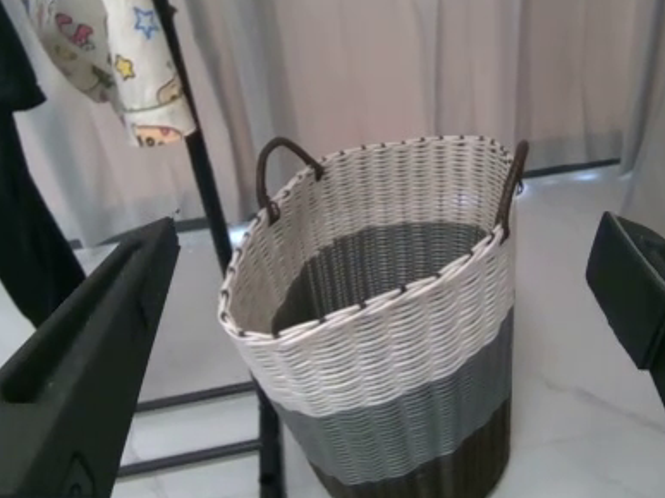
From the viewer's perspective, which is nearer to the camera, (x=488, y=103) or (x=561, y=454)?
(x=561, y=454)

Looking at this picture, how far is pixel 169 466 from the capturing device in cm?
92.1

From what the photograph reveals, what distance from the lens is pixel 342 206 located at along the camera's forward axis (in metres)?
0.906

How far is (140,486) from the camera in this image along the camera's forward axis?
900mm

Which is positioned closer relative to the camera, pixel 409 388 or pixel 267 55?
pixel 409 388

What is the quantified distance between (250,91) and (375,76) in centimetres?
34.4

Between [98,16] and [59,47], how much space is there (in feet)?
0.240

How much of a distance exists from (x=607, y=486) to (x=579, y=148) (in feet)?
3.713

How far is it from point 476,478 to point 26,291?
2.192 ft

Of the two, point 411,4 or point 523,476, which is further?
point 411,4

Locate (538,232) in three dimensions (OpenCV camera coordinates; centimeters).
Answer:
(52.4, -4.2, 139.8)

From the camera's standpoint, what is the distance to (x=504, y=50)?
4.813ft

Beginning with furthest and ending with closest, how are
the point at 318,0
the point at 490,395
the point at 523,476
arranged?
the point at 318,0, the point at 523,476, the point at 490,395

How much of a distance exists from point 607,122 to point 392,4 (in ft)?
2.455

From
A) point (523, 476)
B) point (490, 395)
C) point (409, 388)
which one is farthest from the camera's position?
point (523, 476)

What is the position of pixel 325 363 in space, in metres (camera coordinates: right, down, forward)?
(-0.007, 0.117, 0.571)

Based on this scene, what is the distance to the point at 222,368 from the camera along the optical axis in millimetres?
1104

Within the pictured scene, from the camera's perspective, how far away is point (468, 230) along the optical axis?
94.3 centimetres

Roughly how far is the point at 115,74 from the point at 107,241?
1.133 m

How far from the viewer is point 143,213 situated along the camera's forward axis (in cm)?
162.2

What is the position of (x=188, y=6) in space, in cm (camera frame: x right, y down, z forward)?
(-34.6, -58.6, 132.9)

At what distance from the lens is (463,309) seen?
589 millimetres

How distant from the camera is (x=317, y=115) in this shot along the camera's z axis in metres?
1.535
